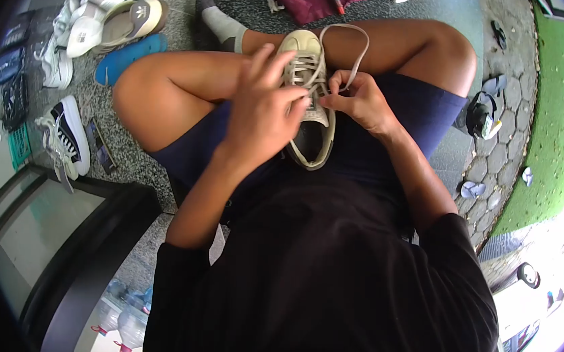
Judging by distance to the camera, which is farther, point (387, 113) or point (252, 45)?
point (252, 45)

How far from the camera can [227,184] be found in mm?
268

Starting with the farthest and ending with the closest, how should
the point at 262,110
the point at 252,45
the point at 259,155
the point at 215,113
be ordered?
the point at 252,45 > the point at 215,113 > the point at 259,155 > the point at 262,110

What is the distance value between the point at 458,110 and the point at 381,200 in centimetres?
22.3

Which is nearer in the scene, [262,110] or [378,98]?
[262,110]

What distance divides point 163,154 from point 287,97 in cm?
24.5

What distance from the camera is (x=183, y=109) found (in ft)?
0.96

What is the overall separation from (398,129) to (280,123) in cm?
17.5

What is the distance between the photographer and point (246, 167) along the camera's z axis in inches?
10.14

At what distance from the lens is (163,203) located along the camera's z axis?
1.555ft

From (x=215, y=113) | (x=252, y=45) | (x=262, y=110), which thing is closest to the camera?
(x=262, y=110)

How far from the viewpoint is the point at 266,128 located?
0.24 metres

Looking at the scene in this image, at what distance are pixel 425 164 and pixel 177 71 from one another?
0.42 m

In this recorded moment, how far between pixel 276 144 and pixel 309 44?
191mm

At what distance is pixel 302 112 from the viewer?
28.0 cm

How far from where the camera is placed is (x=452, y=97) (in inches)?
9.05

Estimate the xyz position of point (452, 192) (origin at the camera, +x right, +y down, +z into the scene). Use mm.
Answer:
(761, 83, 695)

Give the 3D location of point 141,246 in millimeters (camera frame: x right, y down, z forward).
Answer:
(-537, 274, 622)

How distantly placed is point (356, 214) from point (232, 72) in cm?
29.3

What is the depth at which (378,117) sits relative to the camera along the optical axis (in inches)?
10.37

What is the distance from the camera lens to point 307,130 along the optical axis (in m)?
0.38

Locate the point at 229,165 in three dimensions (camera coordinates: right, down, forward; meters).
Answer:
(-0.066, -0.013, 0.256)

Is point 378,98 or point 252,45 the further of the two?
point 252,45
